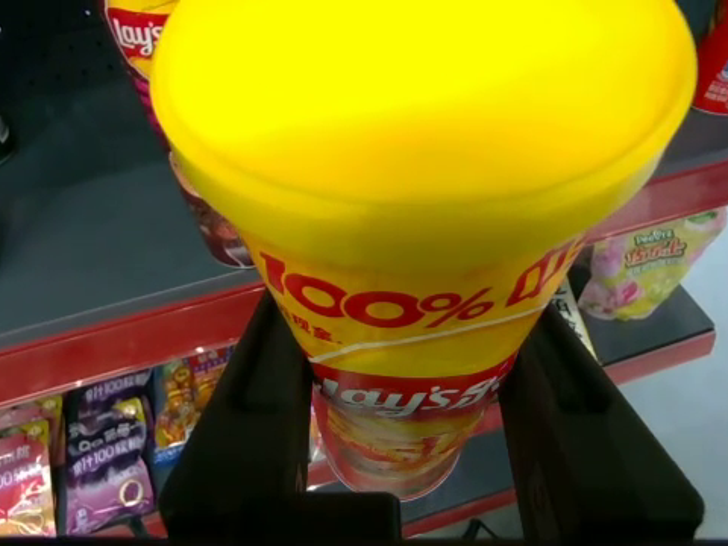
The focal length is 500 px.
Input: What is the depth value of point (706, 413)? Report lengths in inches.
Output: 47.7 in
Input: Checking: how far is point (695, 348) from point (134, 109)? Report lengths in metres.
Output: 0.835 m
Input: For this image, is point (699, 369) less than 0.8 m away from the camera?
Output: no
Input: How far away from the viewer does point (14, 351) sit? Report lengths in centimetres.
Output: 30.4 cm
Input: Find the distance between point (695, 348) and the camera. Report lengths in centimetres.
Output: 76.4 cm
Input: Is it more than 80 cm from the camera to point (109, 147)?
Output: no
